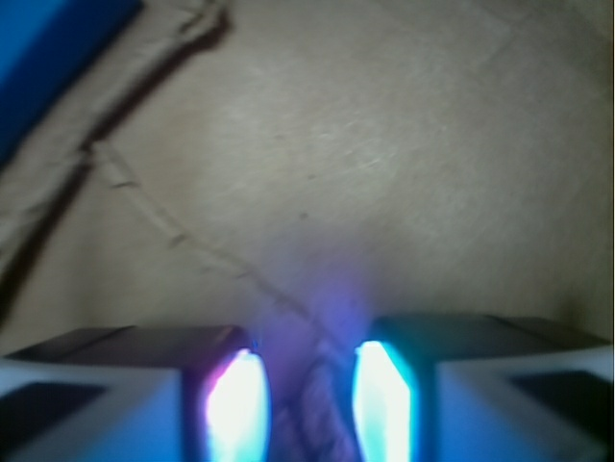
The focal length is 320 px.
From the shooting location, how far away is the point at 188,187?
0.066m

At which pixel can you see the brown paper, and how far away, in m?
(385, 145), 0.062 m

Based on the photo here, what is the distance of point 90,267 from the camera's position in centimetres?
6.8

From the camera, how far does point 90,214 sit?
6.8 centimetres

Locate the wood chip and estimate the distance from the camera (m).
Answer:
(313, 413), 0.066 m

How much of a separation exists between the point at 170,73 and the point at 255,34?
0.063ft

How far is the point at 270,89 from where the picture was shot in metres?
0.063

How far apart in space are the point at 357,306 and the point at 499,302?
2.9 cm

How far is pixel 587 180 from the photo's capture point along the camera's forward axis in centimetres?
5.8

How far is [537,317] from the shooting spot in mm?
61

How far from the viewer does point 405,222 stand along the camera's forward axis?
6.3cm

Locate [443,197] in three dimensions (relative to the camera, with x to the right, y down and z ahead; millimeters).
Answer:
(30, -7, 62)

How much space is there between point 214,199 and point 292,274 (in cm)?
2.2

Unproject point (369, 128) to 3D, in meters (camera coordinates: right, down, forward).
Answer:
(0.015, -0.021, 0.062)

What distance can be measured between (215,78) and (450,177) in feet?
0.168

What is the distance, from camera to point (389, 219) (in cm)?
6.3
